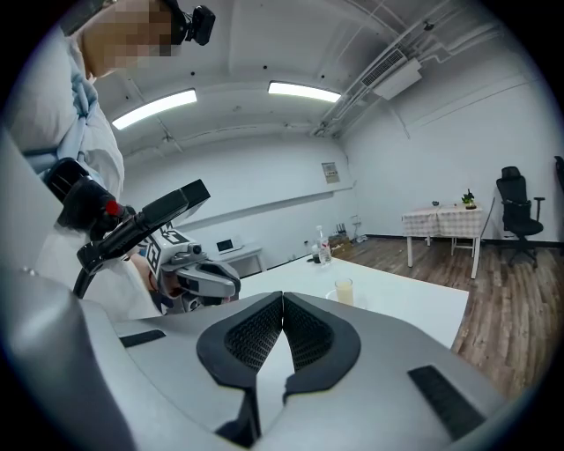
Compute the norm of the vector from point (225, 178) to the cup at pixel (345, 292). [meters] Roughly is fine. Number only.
2.77
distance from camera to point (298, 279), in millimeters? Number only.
660
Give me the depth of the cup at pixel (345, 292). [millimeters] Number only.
354
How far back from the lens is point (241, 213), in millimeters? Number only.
2637
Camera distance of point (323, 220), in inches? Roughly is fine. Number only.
124
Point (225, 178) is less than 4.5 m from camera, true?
Yep
